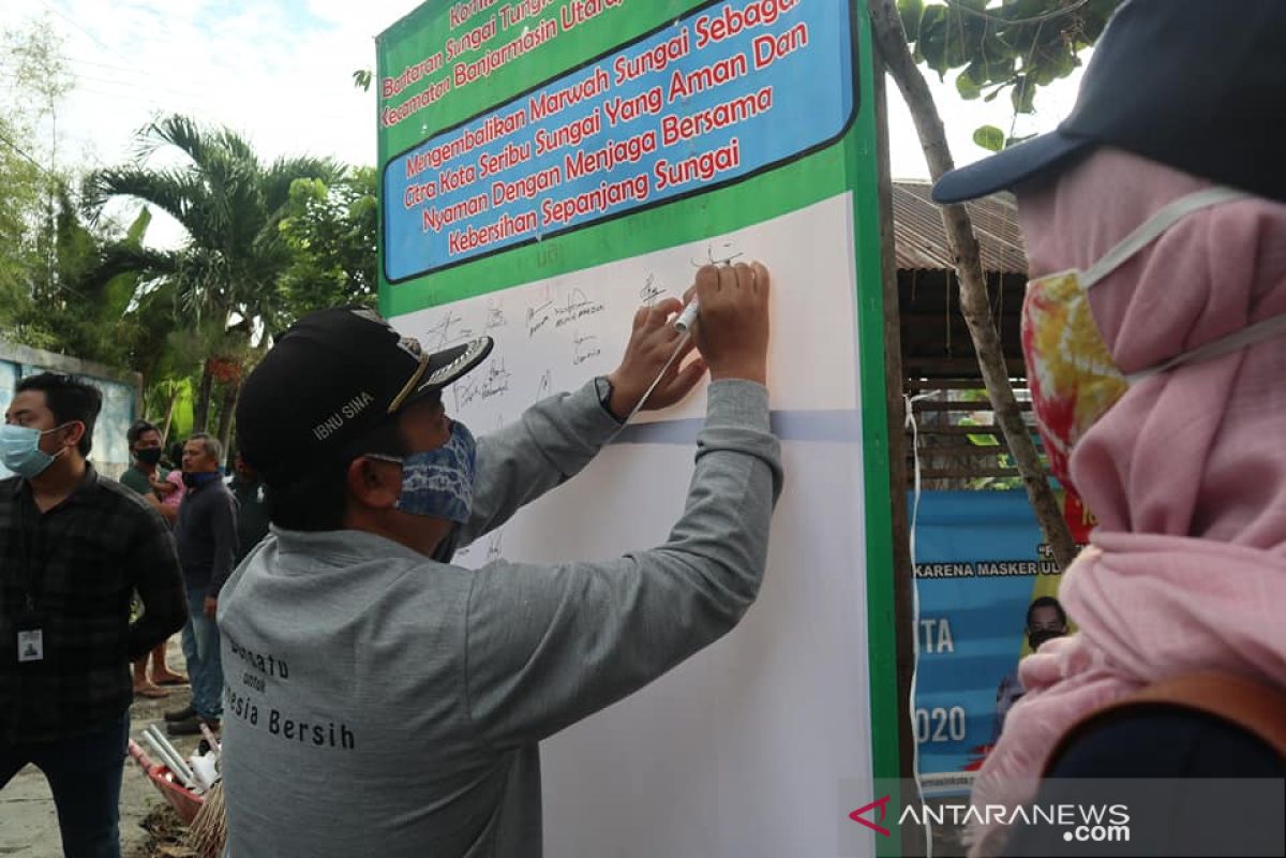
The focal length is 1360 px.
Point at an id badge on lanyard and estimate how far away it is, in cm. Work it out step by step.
Position in the image: (30, 611)
Opposite edges: (19, 502), (32, 662)
Size in pixels = sqrt((32 - 19)^2 + (662 - 502)^2) = 161 px
Actual size ≈ 34.0 cm
Depth = focal length * actual size / size in pixels = 1360 * 34.0 / 161 = 287.2 cm
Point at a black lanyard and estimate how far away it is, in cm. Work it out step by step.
Position in the image: (28, 548)
Opposite edges: (26, 486), (32, 612)
Size in pixels = sqrt((32 - 26)^2 + (612 - 486)^2) = 126 px
Actual size ≈ 27.2 cm
Depth = focal length * actual size / size in pixels = 1360 * 27.2 / 126 = 293.6 cm
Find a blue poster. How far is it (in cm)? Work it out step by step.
Position in the image: (976, 623)
Opposite edges: (951, 793), (995, 491)
Size in pixels = sqrt((995 - 951)^2 + (793 - 491)^2) = 305 px
Actual size ≈ 98.1 cm
Depth = focal length * actual size / size in pixels = 1360 * 98.1 / 305 = 437.4 cm
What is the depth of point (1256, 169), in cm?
131.2
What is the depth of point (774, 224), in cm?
190.9
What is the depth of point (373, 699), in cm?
172.6
